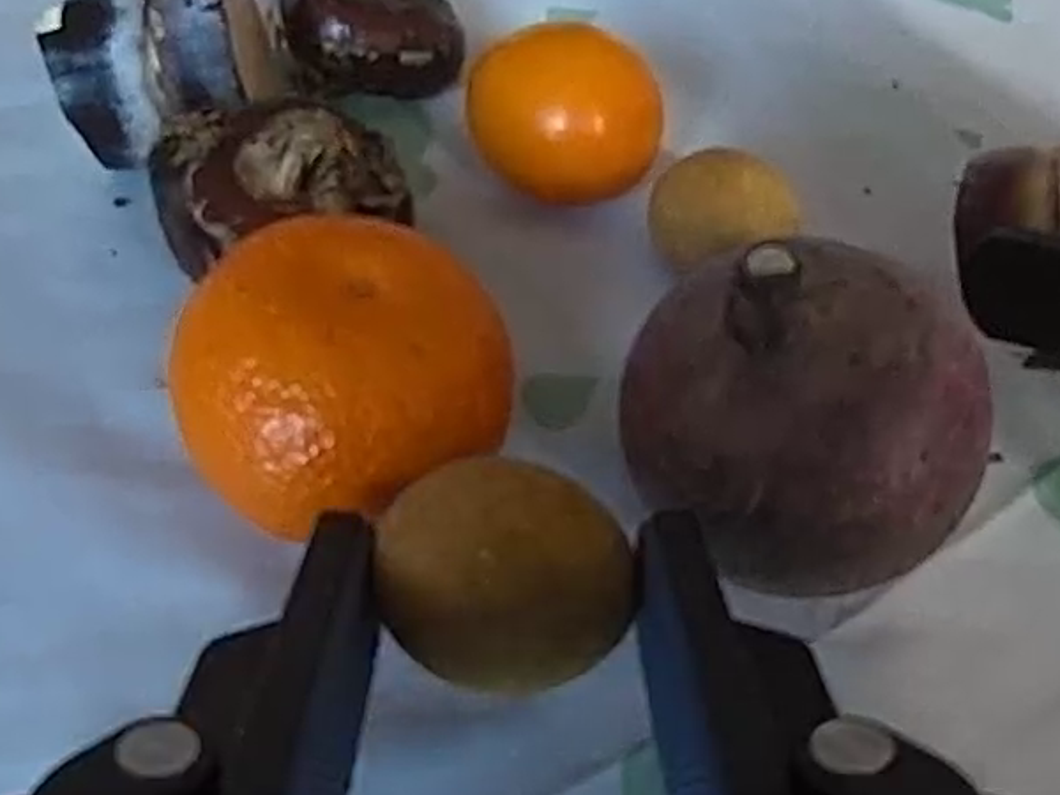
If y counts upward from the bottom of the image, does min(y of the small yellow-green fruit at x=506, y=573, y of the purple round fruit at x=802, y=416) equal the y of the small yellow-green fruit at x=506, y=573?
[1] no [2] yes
2
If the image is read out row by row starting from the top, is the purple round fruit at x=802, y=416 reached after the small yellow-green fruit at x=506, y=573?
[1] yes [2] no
2
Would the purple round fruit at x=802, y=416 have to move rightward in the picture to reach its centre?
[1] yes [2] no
2
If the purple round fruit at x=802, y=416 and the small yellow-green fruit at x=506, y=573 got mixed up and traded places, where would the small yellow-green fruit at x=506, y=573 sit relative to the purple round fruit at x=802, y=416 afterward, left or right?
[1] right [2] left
1
